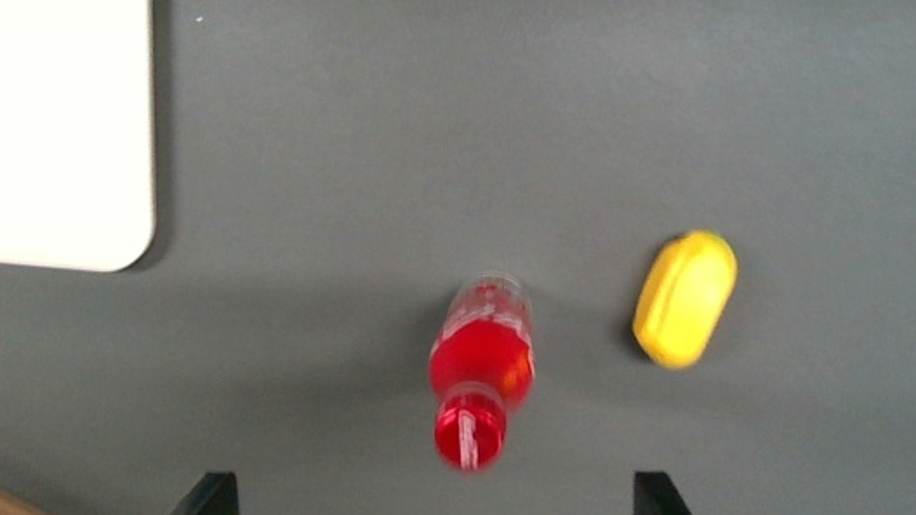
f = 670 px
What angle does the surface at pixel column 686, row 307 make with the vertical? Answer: 79°.
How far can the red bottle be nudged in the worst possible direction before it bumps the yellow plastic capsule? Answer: 6.2 centimetres.
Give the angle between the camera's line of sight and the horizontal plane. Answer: 78°.
